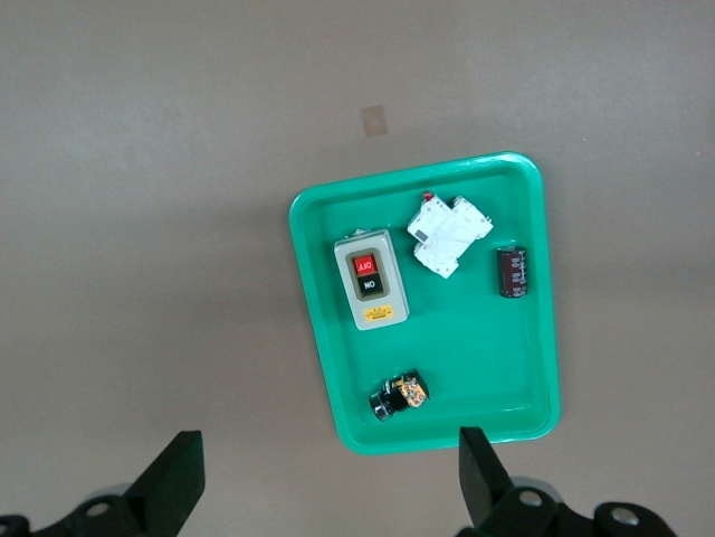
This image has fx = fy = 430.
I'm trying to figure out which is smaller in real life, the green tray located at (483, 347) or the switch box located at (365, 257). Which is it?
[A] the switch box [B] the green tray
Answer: A
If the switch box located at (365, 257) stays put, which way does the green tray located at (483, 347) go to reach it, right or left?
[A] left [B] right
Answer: A
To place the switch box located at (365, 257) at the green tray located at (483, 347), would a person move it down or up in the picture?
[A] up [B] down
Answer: B
